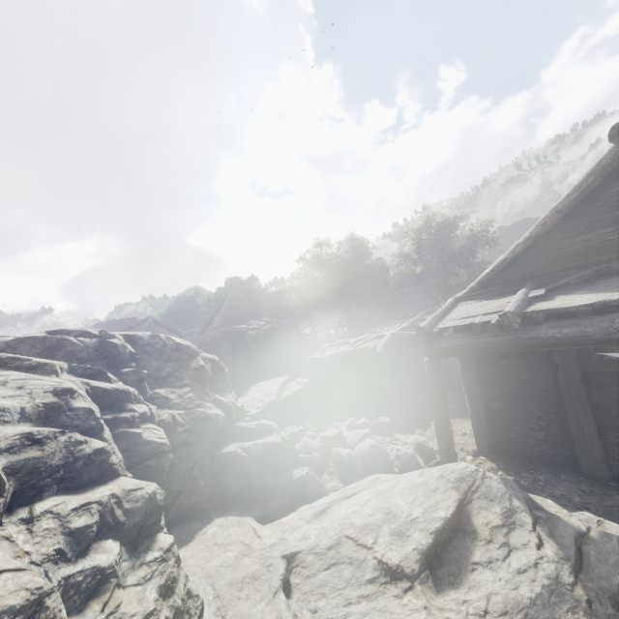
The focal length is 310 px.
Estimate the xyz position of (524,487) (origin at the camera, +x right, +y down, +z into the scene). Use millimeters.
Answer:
(4998, 4144, 7188)

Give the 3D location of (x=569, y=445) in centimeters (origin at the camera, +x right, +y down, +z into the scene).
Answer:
(684, 358, 815)

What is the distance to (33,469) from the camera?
7.51 ft

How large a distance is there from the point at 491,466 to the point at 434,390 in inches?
115

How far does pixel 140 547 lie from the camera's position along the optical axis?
112 inches

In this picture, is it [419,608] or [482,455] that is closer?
[419,608]

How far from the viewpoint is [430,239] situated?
26641mm

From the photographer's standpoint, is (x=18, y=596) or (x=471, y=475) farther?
(x=471, y=475)

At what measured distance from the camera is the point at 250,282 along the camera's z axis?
43906mm

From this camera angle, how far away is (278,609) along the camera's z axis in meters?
3.89

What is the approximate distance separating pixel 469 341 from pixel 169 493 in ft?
23.8

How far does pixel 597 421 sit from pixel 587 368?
134 cm

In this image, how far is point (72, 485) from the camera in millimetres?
2691

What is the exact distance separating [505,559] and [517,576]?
0.26 metres

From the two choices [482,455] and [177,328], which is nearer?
[482,455]

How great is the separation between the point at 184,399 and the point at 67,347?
2.51 meters

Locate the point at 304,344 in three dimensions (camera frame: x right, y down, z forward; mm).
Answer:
(-573, 3800, 33312)

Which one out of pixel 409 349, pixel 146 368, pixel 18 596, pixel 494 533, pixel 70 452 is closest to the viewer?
pixel 18 596

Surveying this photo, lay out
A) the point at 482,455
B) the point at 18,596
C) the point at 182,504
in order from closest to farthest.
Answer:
1. the point at 18,596
2. the point at 182,504
3. the point at 482,455

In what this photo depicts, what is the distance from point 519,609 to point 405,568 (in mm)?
1457

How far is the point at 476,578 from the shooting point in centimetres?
452

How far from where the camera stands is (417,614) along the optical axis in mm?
4090

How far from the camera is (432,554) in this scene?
4871mm
